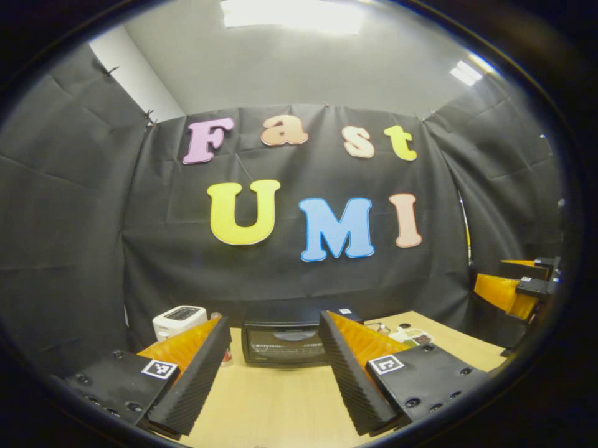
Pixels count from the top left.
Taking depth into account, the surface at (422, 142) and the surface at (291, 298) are 151.3 centimeters apart.
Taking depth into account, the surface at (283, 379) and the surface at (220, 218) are 81.6 centimeters apart.
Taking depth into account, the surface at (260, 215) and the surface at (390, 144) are 100.9 centimeters apart.
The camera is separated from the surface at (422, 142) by 119.0 centimeters.
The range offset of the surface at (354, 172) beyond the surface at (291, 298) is 17.5 centimeters.
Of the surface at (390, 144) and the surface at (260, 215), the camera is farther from the surface at (390, 144).
